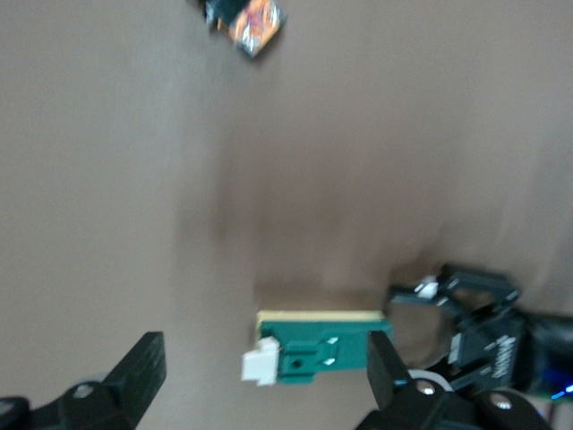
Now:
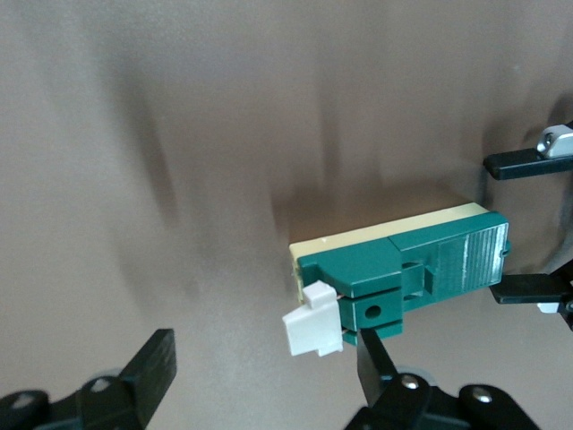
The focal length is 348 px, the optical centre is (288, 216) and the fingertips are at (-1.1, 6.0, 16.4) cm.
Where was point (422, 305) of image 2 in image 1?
[330, 369]
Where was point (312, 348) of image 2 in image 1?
[256, 378]
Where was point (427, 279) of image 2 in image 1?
[335, 352]
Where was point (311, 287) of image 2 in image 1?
[265, 339]
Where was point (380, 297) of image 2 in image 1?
[303, 357]
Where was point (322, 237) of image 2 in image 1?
[280, 310]
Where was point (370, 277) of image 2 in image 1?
[300, 342]
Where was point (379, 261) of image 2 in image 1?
[308, 333]
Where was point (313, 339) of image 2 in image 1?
[258, 372]
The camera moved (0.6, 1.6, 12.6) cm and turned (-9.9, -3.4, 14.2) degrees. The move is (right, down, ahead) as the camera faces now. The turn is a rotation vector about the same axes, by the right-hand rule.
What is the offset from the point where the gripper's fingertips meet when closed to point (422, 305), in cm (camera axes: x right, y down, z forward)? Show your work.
Same point in image 1: (330, 369)
Lens distortion: small
With the camera's turn undone = (330, 369) rotated by (9.9, 3.4, -14.2) degrees = (376, 287)
Disparity in x = 376 - 422 = -46 px
Pixels from centre = 376 - 288 = 88 px
Depth = (focal length · move right - pixels from centre · move ahead) / disparity = (348 · 0.6 - 88 · 12.6) / (-46) = (208.8 - 1108.8) / (-46) = -900 / (-46) = 19.6 cm
Right of the camera = (x - centre x) · depth / focal length = (422 - 288) · 19.6 / 348 = 7.5 cm
Down from the camera = (y - centre y) · depth / focal length = (305 - 216) · 19.6 / 348 = 5.0 cm
From the fingertips = (right, down, depth) - fingertips = (7.5, 5.0, 19.6) - (-1.1, 6.0, 16.4) = (8.6, -1.0, 3.2) cm
Would the fingertips close on that exact spot? no
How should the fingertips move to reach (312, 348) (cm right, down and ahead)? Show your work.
Same point in image 1: (256, 378)
Lens distortion: small
With the camera's turn undone = (256, 378) rotated by (9.9, 3.4, -14.2) degrees = (309, 310)
Disparity in y = 310 - 348 = -38 px
Pixels from centre = 310 - 216 = 94 px
Depth = (focal length · move down - pixels from centre · move ahead) / disparity = (348 · 1.6 - 94 · 12.6) / (-38) = (556.8 - 1184.4) / (-38) = -627.6 / (-38) = 16.5 cm
Right of the camera = (x - centre x) · depth / focal length = (312 - 288) · 16.5 / 348 = 1.1 cm
Down from the camera = (y - centre y) · depth / focal length = (348 - 216) · 16.5 / 348 = 6.3 cm
From the fingertips = (right, down, depth) - fingertips = (1.1, 6.3, 16.5) - (-1.1, 6.0, 16.4) = (2.2, 0.3, 0.1) cm
Would the fingertips close on that exact spot? maybe
